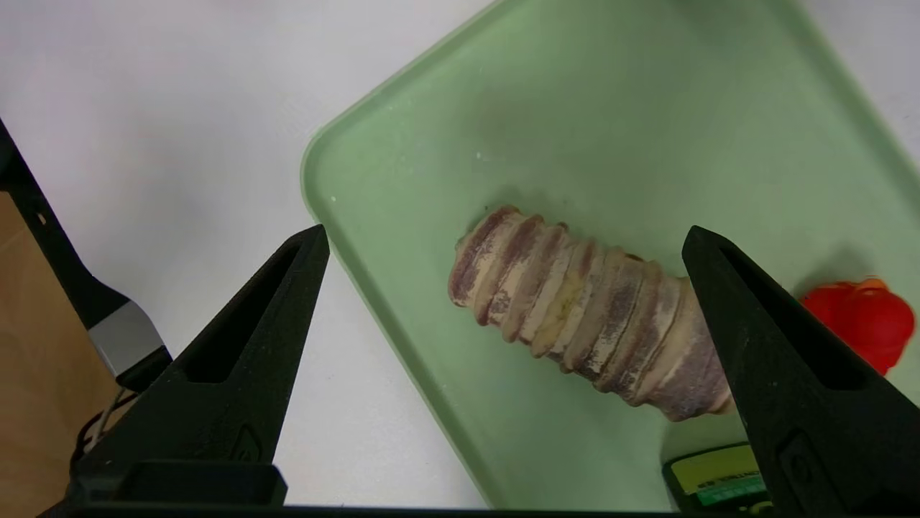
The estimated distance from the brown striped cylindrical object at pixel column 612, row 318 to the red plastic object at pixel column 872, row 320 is 4.2 inches.
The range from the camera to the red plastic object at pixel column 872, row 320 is 7.7 inches.
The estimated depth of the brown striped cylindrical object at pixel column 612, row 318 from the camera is 8.4 inches.
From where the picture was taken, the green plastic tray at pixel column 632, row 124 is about 9.8 inches away.
